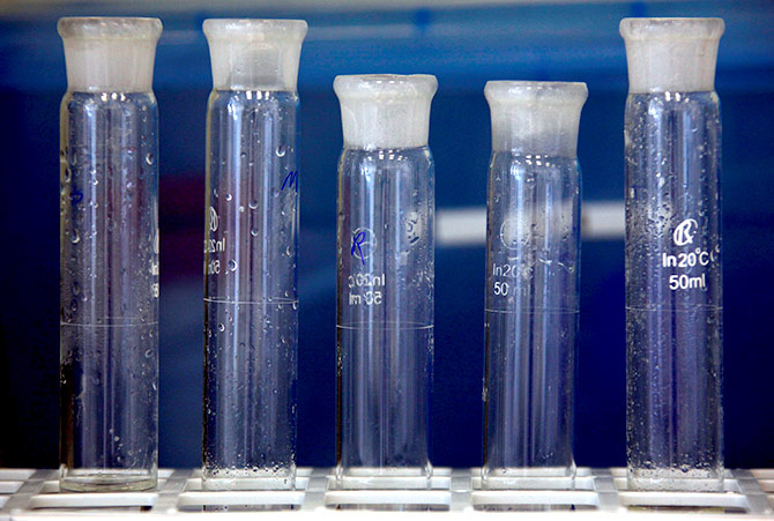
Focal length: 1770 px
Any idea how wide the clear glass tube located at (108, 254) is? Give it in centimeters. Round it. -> about 3 cm
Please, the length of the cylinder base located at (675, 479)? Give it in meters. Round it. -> about 0.03 m
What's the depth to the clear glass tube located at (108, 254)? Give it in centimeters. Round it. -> about 65 cm
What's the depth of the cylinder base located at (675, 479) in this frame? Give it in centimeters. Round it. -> about 65 cm
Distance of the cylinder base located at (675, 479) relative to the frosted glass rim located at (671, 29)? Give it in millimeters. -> about 163 mm
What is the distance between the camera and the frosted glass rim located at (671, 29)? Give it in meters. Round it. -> about 0.64 m
